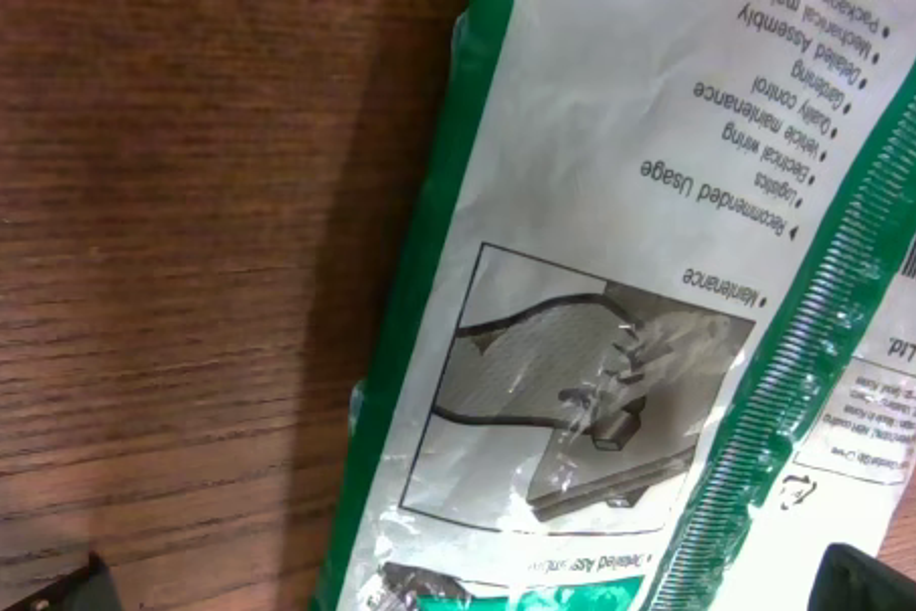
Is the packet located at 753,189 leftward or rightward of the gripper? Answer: right
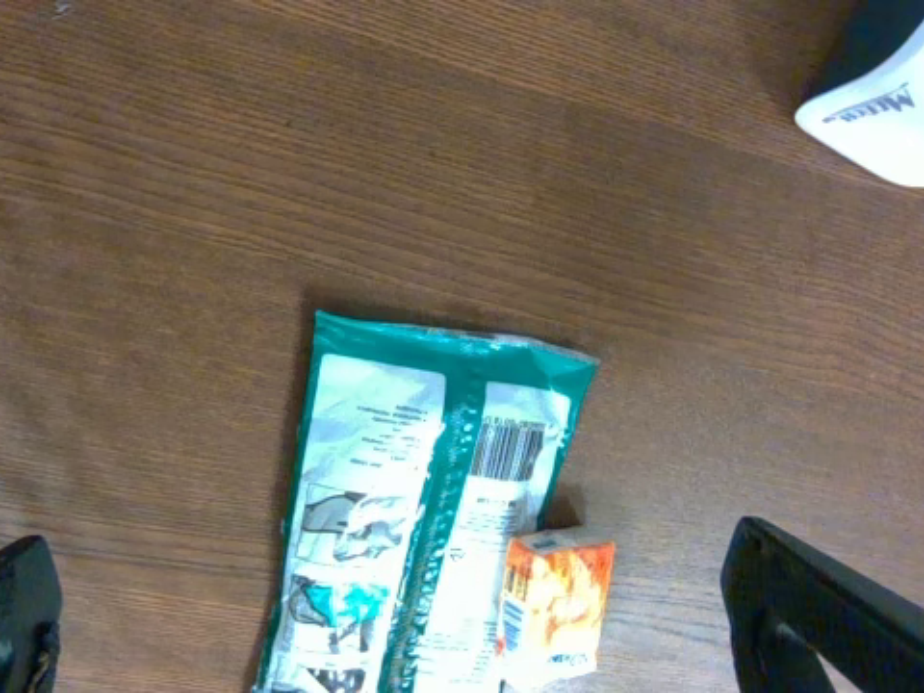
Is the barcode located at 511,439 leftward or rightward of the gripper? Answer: right
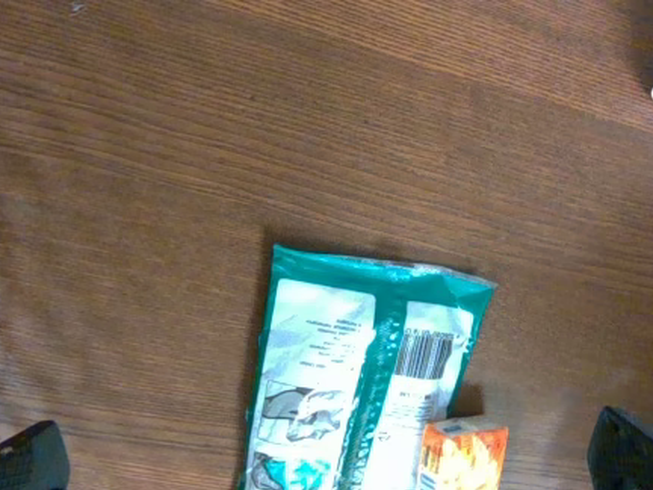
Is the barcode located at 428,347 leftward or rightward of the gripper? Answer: right
